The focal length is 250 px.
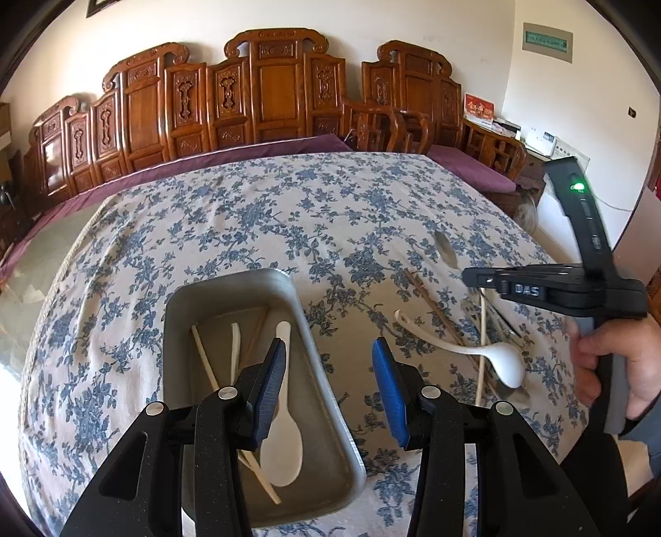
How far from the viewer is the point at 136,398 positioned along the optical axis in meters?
0.178

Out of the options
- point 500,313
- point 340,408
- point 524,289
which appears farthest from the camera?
point 500,313

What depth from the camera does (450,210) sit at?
46.4 centimetres

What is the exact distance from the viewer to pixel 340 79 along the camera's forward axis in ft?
3.337

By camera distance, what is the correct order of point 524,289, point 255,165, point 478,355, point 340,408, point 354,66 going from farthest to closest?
point 354,66
point 255,165
point 478,355
point 340,408
point 524,289

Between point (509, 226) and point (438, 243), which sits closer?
point (438, 243)

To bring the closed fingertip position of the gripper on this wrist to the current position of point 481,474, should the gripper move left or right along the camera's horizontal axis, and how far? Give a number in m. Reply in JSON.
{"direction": "right", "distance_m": 0.046}

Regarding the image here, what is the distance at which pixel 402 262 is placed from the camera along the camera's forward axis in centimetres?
33.9

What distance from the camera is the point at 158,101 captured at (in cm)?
80.1

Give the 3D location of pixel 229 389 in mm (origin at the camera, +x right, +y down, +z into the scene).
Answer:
(-35, 37, 77)

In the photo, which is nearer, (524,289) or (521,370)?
(524,289)

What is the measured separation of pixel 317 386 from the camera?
212mm

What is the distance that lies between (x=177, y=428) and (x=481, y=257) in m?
0.432

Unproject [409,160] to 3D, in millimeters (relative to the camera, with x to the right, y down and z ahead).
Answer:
(237, -363, 675)

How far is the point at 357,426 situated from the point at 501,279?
16.2 cm

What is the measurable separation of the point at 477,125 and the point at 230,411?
177.5 cm

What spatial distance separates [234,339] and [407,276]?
22.2 cm

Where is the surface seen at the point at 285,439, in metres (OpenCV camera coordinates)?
(-0.034, 0.122, 0.167)

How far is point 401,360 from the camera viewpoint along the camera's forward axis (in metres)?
0.236

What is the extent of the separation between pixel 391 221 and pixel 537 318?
0.287 m

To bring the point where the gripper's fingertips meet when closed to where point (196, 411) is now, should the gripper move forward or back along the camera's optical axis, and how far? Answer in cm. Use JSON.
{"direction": "back", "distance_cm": 5.9}

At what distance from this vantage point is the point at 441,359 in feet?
0.779

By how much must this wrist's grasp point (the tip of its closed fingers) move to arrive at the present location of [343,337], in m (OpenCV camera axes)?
(0.014, 0.022, 0.123)

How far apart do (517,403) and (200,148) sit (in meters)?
1.431

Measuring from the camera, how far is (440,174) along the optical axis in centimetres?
61.9

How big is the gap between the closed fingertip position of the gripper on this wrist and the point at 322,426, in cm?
10.5

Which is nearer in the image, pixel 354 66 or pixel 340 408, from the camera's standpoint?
pixel 340 408
